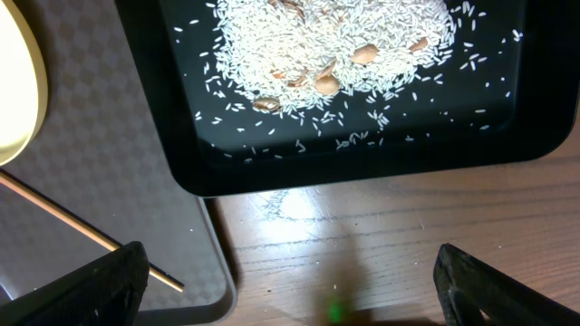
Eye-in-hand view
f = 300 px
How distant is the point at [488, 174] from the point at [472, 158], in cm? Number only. 5.4
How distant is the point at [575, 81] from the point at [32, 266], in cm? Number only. 50.7
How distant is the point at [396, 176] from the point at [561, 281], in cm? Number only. 21.4
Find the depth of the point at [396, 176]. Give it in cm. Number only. 20.7
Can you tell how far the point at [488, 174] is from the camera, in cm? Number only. 24.0
